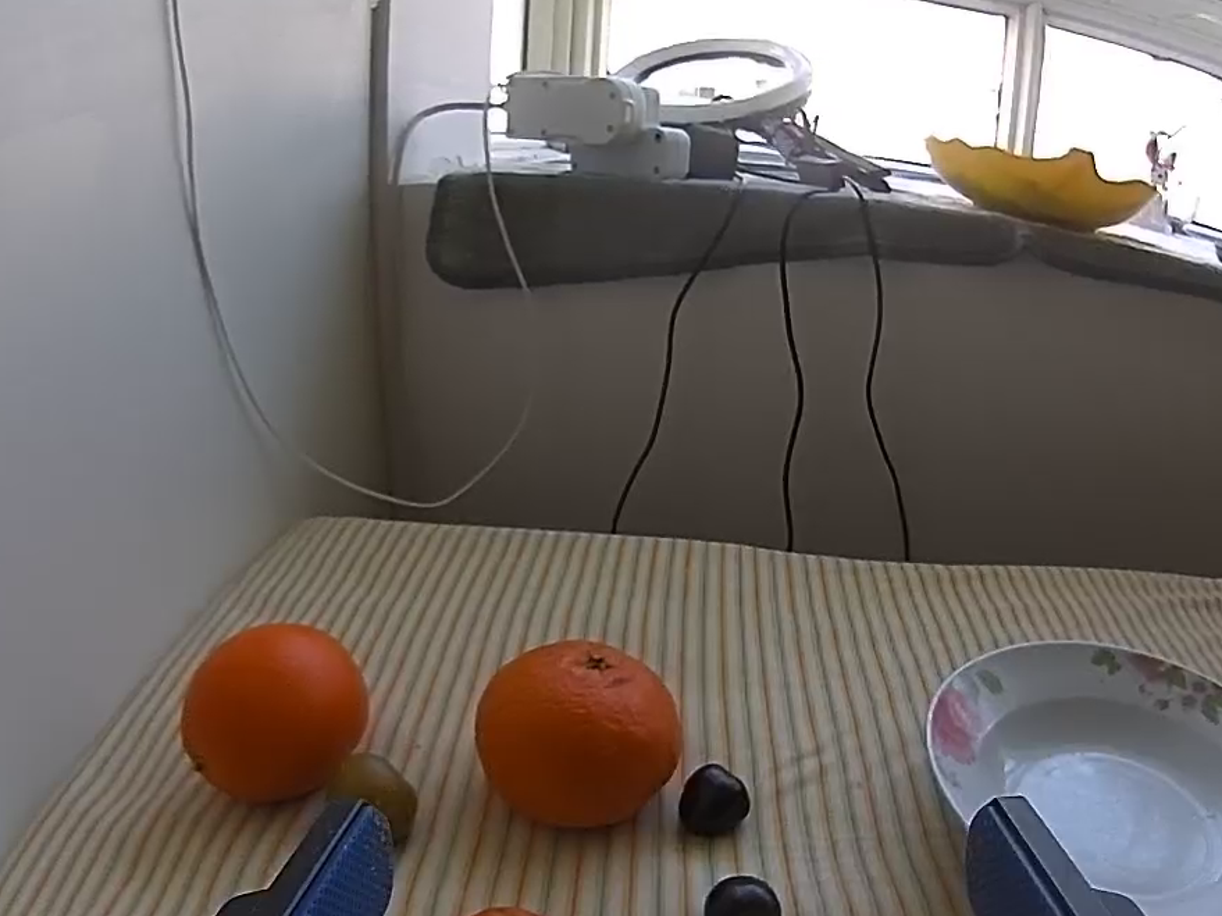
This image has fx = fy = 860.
### Please say whether the large orange at x=574, y=722 is narrow enough for gripper fingers that open to 3.9 cm.
No

### In image coordinates, is the floral plate at x=1185, y=804 located right or left of the large orange at x=574, y=722?
Right

